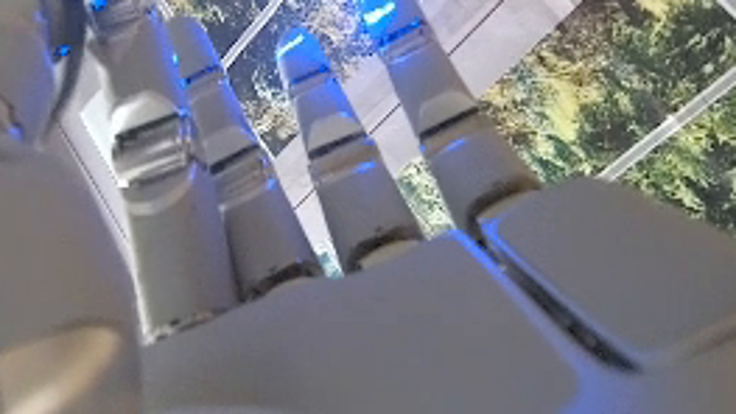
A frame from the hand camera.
Let me know the depth of the spot at [549, 166]. I need it in centimetres. -> approximately 57.2 cm
Please tell me the depth of the spot at [516, 43] as seen from the camera. I need it in centimetres. -> approximately 56.1 cm
how far between the spot at [516, 43] and the spot at [617, 43]
I need it in centimetres. -> approximately 7.7 cm
Which one is closer up, the spot at [331, 46] or the spot at [617, 43]? -> the spot at [617, 43]
How far away from the viewer does the spot at [566, 130] sit? I need it in centimetres. -> approximately 56.2 cm
